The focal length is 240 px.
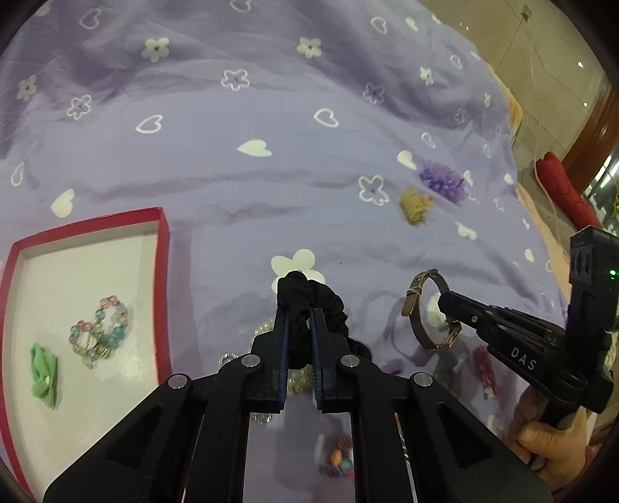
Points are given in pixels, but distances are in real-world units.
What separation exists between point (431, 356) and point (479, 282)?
132mm

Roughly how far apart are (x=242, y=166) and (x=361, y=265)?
151 millimetres

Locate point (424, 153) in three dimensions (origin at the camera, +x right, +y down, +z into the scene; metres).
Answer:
(0.232, -0.187, 0.367)

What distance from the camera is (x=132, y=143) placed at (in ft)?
0.683

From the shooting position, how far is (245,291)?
0.174 metres

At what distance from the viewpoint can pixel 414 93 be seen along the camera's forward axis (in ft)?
1.148

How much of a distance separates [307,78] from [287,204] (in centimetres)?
26.0

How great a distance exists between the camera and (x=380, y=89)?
342 mm

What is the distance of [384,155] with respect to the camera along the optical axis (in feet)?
1.046

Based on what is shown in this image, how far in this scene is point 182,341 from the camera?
0.144 m

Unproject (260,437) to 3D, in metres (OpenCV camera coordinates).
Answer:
(-0.024, 0.117, 0.120)

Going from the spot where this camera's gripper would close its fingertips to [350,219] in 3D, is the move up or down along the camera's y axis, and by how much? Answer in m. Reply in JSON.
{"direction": "up", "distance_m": 0.069}

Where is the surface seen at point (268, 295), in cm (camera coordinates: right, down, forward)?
(-2.3, 3.0, 17.6)

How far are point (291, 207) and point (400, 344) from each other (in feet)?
0.509

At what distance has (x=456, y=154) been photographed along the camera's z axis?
1.390ft

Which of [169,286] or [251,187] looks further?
[251,187]

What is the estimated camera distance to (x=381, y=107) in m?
0.363

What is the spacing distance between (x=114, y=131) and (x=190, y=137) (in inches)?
4.57

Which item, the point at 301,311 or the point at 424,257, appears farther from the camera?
the point at 424,257

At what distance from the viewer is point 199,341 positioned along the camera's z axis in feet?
0.482

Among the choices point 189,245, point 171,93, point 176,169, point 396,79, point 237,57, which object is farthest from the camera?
point 396,79

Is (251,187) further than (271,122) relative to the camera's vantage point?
No

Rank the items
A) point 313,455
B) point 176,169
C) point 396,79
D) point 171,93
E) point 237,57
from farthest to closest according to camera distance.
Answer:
1. point 396,79
2. point 237,57
3. point 171,93
4. point 176,169
5. point 313,455

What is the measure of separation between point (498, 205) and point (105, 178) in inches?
30.62

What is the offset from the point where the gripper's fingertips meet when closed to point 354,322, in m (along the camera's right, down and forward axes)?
(0.044, 0.018, 0.047)

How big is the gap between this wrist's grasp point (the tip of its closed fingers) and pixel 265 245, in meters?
0.082

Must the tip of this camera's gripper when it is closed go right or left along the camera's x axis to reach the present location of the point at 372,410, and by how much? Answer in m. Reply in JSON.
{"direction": "right", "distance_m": 0.020}
